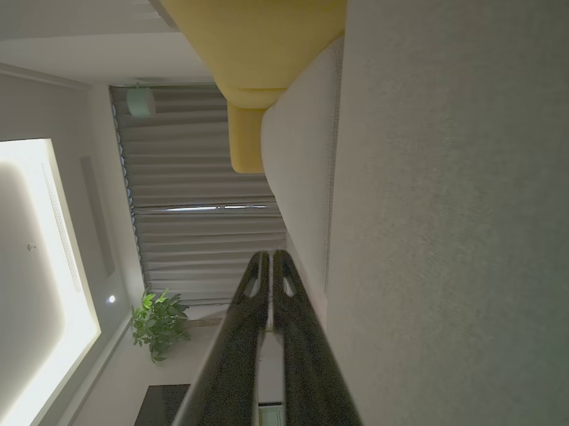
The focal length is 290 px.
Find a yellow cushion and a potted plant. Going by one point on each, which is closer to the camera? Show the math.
Yellow cushion: at (257, 39), depth ≈ 63.0 cm
Potted plant: at (160, 317), depth ≈ 341.7 cm
Compare the depths: 63.0 < 341.7
Answer: yellow cushion
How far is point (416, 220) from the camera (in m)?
0.191
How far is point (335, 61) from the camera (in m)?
0.525
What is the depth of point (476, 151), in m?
0.142
